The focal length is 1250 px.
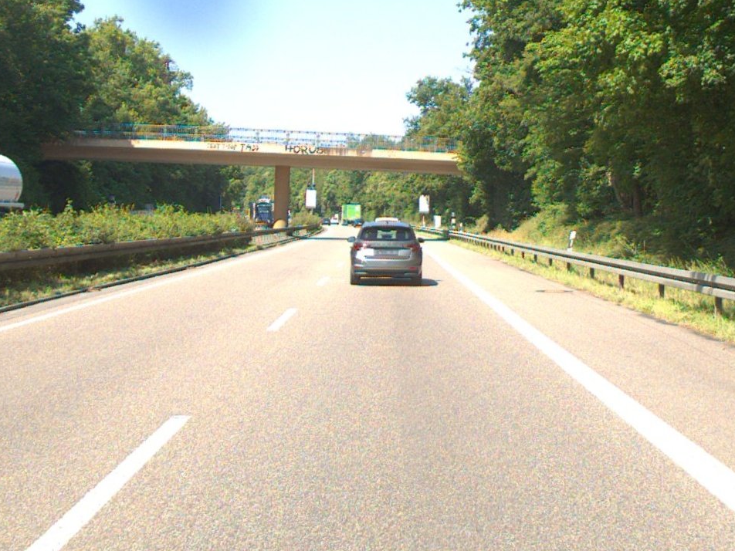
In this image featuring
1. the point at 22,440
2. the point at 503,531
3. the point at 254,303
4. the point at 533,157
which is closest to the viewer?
the point at 503,531

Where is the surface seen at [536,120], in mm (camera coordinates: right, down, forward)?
(8747, -7664, 64129)

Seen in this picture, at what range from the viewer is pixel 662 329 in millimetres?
18097

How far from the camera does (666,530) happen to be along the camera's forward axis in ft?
20.8

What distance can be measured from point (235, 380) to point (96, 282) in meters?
15.4

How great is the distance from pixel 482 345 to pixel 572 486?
27.2 feet

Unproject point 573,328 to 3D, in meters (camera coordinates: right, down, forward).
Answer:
(3.02, 0.74, 18.23)

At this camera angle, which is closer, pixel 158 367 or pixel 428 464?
pixel 428 464

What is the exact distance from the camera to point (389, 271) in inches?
1098

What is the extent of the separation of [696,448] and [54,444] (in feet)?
14.4

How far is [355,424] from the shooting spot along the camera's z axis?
958 cm

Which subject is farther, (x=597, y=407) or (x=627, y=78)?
(x=627, y=78)

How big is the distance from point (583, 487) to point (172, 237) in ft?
107

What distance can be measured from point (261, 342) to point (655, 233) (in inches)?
879

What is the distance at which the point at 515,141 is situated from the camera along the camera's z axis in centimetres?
7329

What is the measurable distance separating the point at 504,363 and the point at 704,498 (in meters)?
6.86

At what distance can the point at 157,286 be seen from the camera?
2791cm

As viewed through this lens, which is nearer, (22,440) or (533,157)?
(22,440)

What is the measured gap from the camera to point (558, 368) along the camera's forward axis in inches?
522

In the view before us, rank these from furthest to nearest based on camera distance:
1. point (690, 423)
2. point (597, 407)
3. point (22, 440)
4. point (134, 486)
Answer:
point (597, 407), point (690, 423), point (22, 440), point (134, 486)

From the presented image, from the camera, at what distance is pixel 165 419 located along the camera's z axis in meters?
9.72

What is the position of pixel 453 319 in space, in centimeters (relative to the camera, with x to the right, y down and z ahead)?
(137, 65, 1976)

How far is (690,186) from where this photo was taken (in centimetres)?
3389
